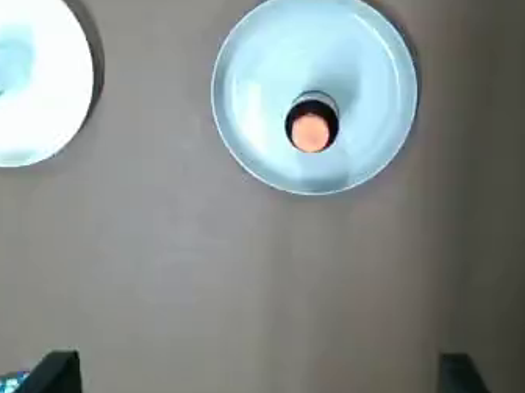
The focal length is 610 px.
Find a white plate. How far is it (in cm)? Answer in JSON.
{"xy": [44, 10], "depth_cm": 54.3}
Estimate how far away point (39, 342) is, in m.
0.64
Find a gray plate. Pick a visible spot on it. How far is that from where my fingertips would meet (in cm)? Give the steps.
Where the fingertips would meet: pixel (262, 364), depth ~ 15.6 cm
Gray plate: pixel (372, 42), depth ~ 54.6 cm
Forward = object depth - fingertip depth = 54.6 - 15.6 = 39.0 cm
Right of the fingertips ~ 7.8 cm
Down from the fingertips ~ -16.3 cm
Total distance = sqrt(forward**2 + right**2 + down**2) = sqrt(39.0**2 + 7.8**2 + (-16.3)**2) = 43.0 cm
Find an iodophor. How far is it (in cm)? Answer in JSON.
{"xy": [313, 123], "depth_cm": 46.7}
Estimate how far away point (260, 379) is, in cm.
63.6
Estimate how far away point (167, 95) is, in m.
0.57
